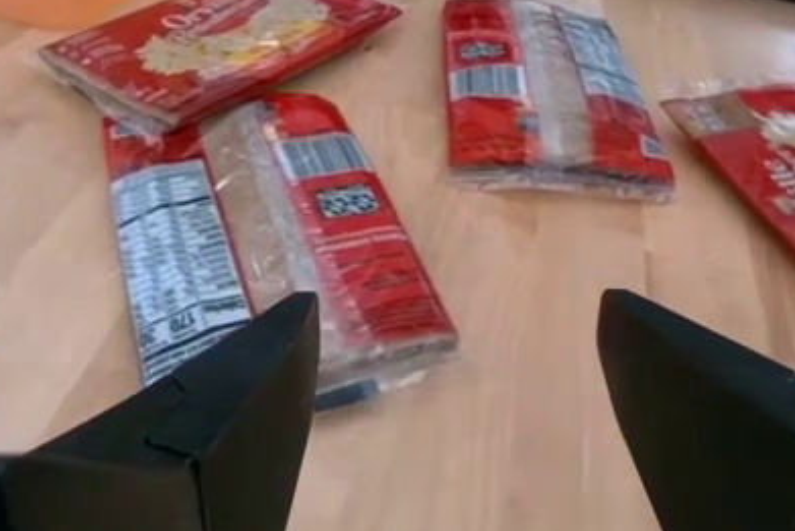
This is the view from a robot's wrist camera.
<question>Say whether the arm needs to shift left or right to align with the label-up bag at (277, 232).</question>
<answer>Left.</answer>
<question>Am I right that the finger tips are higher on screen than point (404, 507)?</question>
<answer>Yes.</answer>
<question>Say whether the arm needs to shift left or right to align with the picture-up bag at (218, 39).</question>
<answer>Left.</answer>
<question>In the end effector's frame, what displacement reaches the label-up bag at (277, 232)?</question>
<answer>0.059 m to the left, then 0.039 m down, then 0.141 m forward.</answer>
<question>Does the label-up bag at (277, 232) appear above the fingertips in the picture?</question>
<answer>Yes.</answer>
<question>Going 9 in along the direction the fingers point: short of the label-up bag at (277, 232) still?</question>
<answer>No.</answer>
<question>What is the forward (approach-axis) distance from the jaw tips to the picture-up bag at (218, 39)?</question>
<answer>Roughly 0.248 m.</answer>
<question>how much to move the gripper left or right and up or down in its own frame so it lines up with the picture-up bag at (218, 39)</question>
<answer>0.104 m to the left, then 0.025 m up.</answer>
